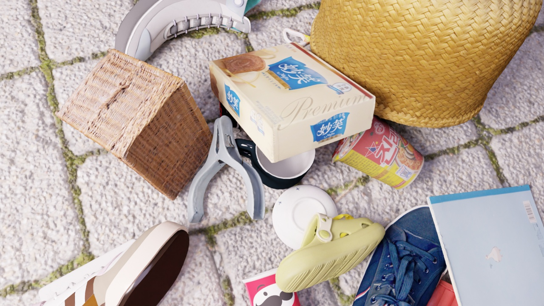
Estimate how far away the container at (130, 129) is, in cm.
52.5
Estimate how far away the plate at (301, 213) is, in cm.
59.6
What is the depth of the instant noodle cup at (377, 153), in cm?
60.5
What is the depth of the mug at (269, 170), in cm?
58.2
